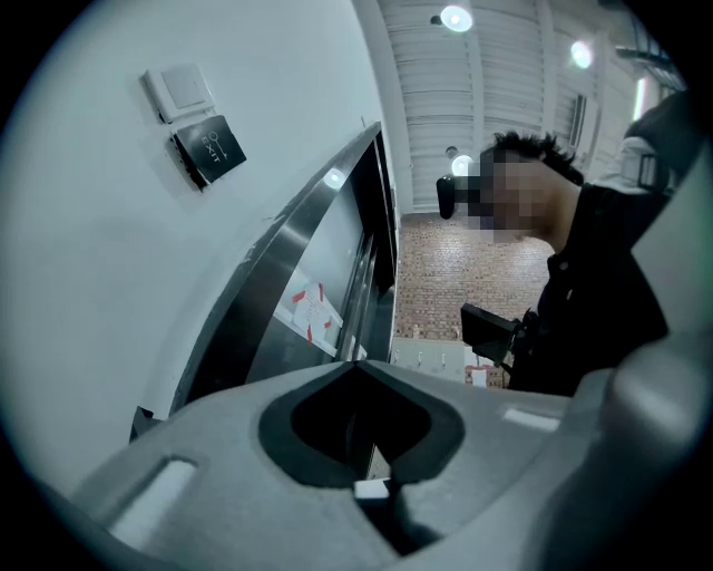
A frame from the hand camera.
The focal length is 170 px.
Do you think the point at (263,269) or the point at (442,280) is closer to the camera? Answer: the point at (263,269)
Do you think the point at (408,148) or the point at (357,306) is closer to the camera? Answer: the point at (357,306)
Do you think the point at (441,239) or the point at (401,216) is closer to the camera? Answer: the point at (441,239)
Is the point at (412,332) nearer than 130 centimeters to the camera or not? (yes/no) Answer: no
